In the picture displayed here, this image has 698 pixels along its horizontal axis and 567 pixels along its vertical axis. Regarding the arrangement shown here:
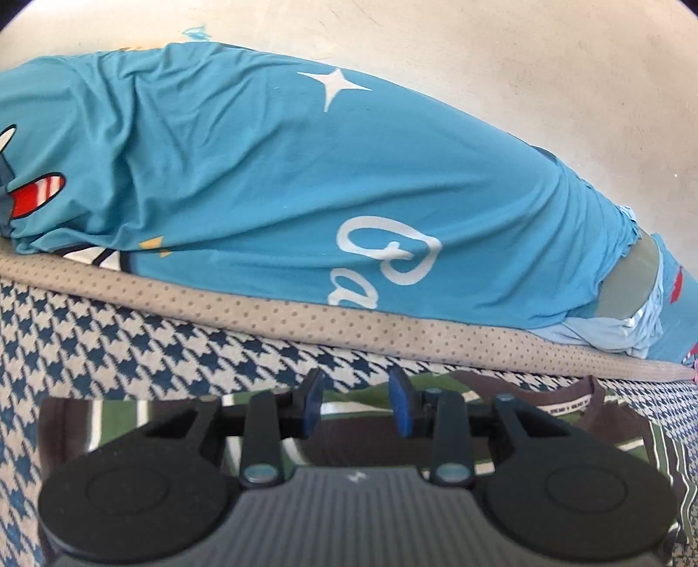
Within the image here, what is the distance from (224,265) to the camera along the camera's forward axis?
0.696ft

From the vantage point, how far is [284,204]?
0.688 feet

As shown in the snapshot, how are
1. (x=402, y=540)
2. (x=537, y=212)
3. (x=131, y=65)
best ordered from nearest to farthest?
(x=402, y=540) < (x=131, y=65) < (x=537, y=212)

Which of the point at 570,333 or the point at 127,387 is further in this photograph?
the point at 570,333

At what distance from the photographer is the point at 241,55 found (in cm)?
17.1

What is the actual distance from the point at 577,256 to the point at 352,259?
0.22 m

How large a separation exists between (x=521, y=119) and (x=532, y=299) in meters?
0.19

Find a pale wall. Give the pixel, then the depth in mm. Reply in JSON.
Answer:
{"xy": [524, 66], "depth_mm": 233}

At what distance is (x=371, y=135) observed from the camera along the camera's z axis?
0.661 feet

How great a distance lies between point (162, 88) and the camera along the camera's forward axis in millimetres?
158

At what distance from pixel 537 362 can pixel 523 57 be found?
0.30 meters

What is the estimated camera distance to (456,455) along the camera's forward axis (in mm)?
65

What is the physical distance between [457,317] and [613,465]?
8.29 inches

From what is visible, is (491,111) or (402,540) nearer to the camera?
(402,540)

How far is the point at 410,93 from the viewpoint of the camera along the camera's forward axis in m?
0.20

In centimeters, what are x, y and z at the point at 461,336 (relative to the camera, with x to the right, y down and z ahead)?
(8.4, 2.9, 24.9)

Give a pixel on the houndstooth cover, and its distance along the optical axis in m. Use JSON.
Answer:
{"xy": [109, 340], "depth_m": 0.165}

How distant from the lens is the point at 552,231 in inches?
9.56

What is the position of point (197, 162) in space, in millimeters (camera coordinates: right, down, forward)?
(-108, -94, 188)

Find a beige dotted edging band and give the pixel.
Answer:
(349, 323)
